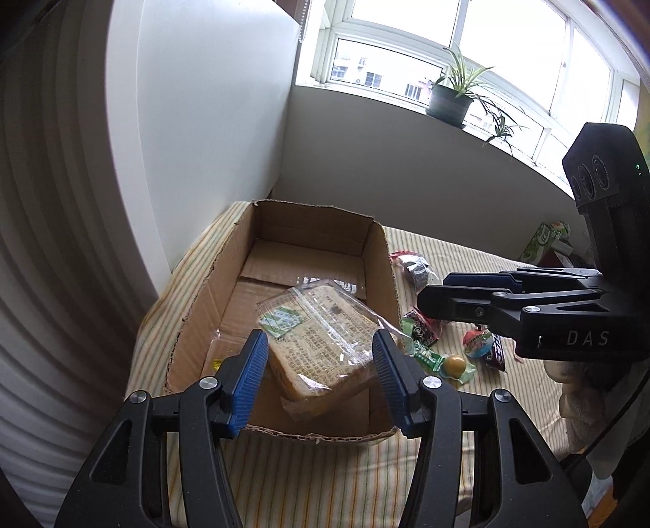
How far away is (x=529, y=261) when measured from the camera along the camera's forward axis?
79.3 cm

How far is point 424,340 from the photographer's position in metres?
0.251

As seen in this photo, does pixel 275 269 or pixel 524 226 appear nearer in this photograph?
pixel 275 269

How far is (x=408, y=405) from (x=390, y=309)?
0.150 metres

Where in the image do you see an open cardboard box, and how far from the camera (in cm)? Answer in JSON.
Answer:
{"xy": [378, 260], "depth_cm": 27.6}

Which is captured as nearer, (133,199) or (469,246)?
(133,199)

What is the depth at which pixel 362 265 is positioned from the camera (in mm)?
323

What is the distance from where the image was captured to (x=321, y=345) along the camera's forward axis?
16.1 centimetres

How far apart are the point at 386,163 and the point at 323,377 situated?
0.714 meters

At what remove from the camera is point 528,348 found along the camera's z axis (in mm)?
64

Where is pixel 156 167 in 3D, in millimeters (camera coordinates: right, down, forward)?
(-150, -94, 179)

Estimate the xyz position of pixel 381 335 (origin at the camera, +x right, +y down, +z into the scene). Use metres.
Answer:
(0.028, 0.030, 0.110)

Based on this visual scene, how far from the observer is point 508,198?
699 millimetres

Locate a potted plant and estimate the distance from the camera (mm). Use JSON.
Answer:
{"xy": [451, 102], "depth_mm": 540}

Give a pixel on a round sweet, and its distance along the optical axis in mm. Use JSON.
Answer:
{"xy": [453, 366], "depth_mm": 218}

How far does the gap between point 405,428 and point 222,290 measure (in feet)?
0.671

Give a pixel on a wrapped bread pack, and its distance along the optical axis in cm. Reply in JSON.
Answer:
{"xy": [325, 341], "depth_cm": 16.4}

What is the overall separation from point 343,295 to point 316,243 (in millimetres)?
138

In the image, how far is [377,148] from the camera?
0.673 m

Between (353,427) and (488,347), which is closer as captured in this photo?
(353,427)

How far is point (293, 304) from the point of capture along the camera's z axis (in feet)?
0.654
